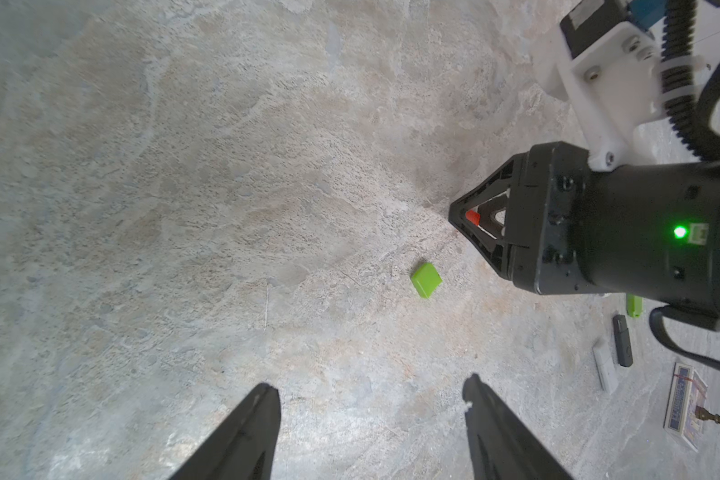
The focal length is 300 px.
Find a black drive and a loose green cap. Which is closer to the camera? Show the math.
Black drive: at (622, 341), depth: about 33.6 cm
Loose green cap: at (427, 280), depth: about 20.8 cm
Comparison: 20.8 < 33.6
Closer to the camera: loose green cap
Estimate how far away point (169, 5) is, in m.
0.149
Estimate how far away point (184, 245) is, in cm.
14.7
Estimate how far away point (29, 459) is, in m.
0.118
